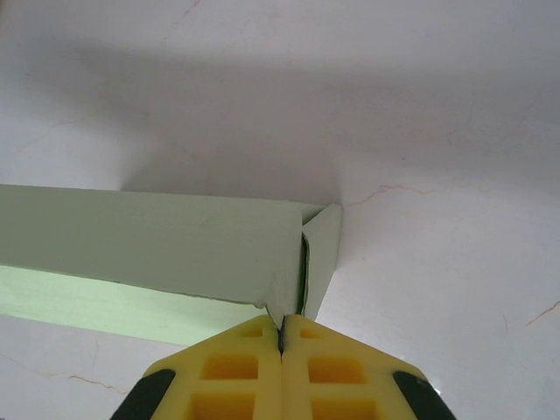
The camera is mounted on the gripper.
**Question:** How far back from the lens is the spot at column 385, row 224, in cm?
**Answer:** The depth is 19.4 cm.

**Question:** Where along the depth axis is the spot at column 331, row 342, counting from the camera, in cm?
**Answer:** Roughly 7.5 cm from the viewpoint.

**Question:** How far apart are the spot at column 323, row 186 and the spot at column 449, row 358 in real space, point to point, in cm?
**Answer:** About 11.9 cm, straight-line.

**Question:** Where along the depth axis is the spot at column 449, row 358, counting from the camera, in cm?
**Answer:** 19.0 cm from the camera.

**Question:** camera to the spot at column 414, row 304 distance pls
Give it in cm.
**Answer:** 19.3 cm from the camera.

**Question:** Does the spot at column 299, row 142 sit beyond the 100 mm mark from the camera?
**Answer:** yes

